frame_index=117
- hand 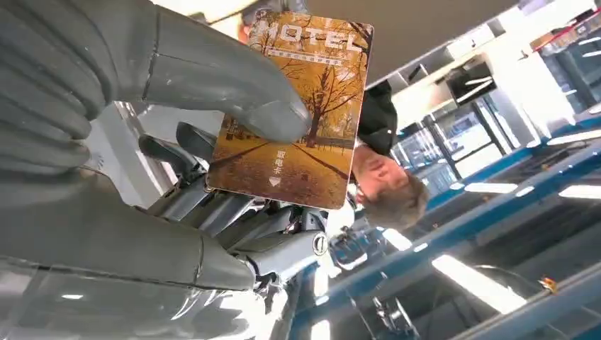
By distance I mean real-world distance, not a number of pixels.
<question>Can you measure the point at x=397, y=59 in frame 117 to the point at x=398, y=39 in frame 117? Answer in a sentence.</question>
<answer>Measured in 3D, the distance from the point at x=397, y=59 in frame 117 to the point at x=398, y=39 in frame 117 is 0.029 metres.</answer>
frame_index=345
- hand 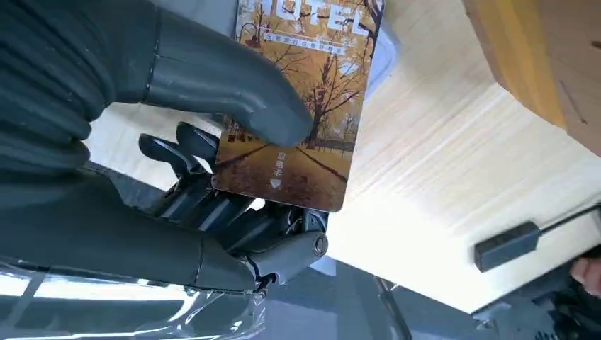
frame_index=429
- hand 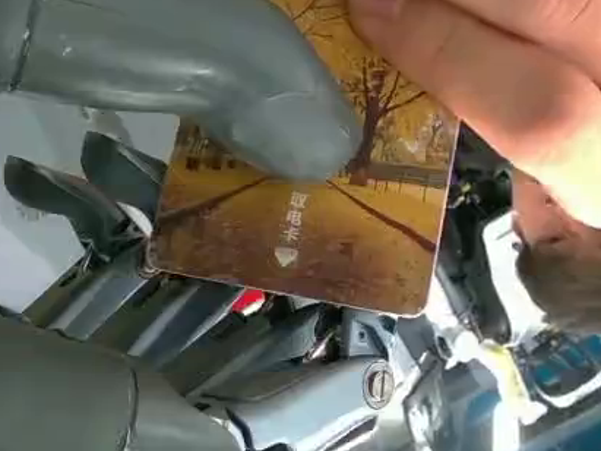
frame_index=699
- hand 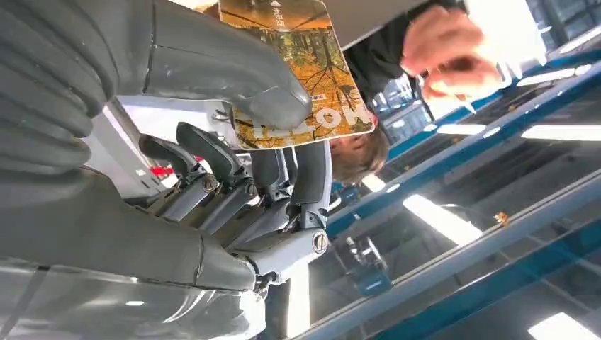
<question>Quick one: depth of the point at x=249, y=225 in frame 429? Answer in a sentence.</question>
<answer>The depth of the point at x=249, y=225 in frame 429 is 0.122 metres.</answer>
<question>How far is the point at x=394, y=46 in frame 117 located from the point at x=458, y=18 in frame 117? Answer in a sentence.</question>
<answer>The real-world distance between the point at x=394, y=46 in frame 117 and the point at x=458, y=18 in frame 117 is approximately 0.086 metres.</answer>
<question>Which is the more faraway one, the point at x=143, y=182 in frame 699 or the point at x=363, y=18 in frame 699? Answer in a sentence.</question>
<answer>Between the point at x=363, y=18 in frame 699 and the point at x=143, y=182 in frame 699, the one that lies farther from the camera is the point at x=143, y=182 in frame 699.</answer>
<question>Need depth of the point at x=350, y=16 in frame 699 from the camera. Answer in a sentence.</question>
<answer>Looking through the camera, the point at x=350, y=16 in frame 699 is about 0.396 metres away.</answer>
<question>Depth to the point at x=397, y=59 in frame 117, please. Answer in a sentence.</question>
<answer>Looking through the camera, the point at x=397, y=59 in frame 117 is about 0.390 metres away.</answer>
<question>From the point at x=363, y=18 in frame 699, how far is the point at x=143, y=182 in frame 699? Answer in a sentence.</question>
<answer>The 3D distance between the point at x=363, y=18 in frame 699 and the point at x=143, y=182 in frame 699 comes to 1.361 metres.</answer>
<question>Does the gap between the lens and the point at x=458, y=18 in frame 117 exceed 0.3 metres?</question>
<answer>yes</answer>
